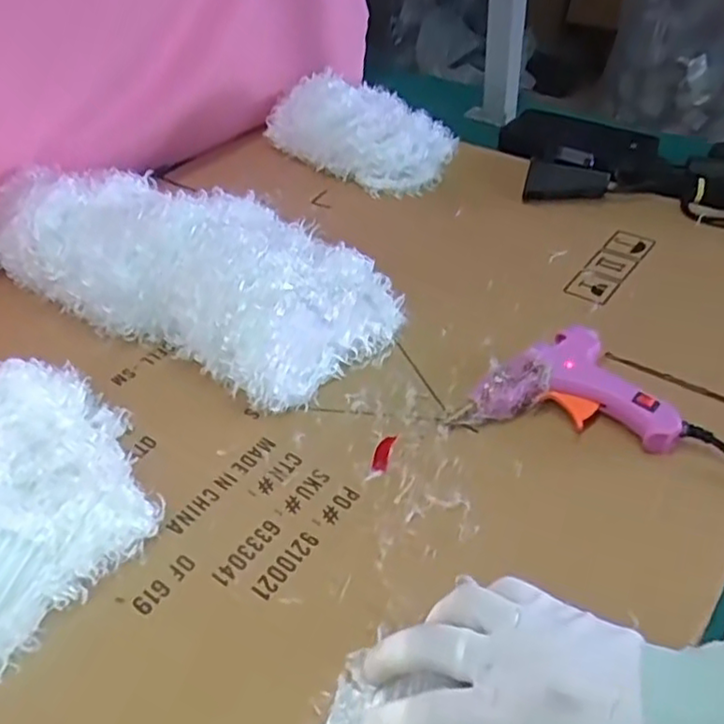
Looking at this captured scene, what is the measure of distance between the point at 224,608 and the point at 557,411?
249 mm

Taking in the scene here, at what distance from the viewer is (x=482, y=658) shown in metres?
0.306

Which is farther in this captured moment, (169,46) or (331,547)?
(169,46)

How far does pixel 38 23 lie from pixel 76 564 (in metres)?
0.622

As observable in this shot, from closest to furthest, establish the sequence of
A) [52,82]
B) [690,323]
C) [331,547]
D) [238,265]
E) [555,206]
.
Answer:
[331,547]
[238,265]
[690,323]
[555,206]
[52,82]

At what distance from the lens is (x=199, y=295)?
0.492m

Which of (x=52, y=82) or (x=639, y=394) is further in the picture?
(x=52, y=82)

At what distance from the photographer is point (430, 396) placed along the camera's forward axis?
487mm

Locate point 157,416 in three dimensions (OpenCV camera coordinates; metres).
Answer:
(-0.148, 0.040, 0.494)

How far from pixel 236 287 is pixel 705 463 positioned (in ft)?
1.090

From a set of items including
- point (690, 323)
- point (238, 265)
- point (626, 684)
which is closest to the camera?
point (626, 684)

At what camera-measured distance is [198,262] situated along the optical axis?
19.72 inches

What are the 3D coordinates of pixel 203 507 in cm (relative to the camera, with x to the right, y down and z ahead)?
(-10.0, 9.2, 43.1)

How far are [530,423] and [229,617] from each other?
0.229 m

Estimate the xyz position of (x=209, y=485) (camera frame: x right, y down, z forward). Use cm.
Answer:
(-9.9, 8.0, 44.1)

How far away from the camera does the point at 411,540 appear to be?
40.2cm

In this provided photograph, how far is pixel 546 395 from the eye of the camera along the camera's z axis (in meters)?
0.463

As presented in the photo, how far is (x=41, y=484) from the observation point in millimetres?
409

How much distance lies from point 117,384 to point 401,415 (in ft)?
0.720

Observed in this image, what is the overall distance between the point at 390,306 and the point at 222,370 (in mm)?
140

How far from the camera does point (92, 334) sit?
1.810 feet

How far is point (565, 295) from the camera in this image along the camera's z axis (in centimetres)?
56.1

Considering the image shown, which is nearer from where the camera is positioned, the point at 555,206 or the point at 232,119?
the point at 555,206
